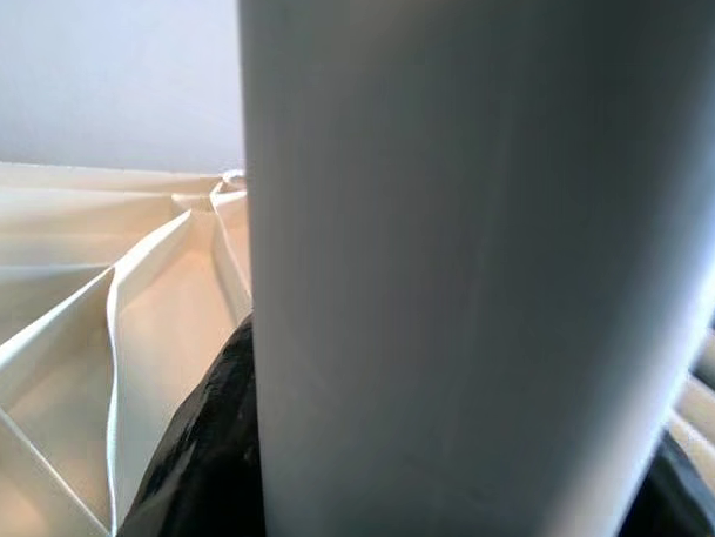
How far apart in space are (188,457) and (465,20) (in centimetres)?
5.7

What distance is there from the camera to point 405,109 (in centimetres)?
4.6

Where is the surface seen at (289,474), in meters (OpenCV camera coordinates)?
(-0.009, 0.026, 0.060)

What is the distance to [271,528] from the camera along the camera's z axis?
0.205 ft

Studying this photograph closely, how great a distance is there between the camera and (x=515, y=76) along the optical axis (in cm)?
4.4

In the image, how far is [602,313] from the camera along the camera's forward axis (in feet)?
0.169

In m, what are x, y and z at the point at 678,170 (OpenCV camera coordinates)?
(0.032, -0.010, 0.047)

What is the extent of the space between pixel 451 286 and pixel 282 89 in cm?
2.8

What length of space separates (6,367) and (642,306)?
189 millimetres

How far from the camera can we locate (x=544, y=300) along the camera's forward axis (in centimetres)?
5.0

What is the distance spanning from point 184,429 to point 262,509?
1.5 cm

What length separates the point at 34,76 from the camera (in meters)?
0.372

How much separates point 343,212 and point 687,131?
0.112 feet

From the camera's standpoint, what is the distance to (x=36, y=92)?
1.237 ft

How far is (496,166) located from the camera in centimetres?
4.6

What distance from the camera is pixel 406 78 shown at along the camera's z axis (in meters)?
0.046

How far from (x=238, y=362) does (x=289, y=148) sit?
0.103ft

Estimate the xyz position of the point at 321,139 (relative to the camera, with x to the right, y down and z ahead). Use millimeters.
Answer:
(-4, -14, 50)
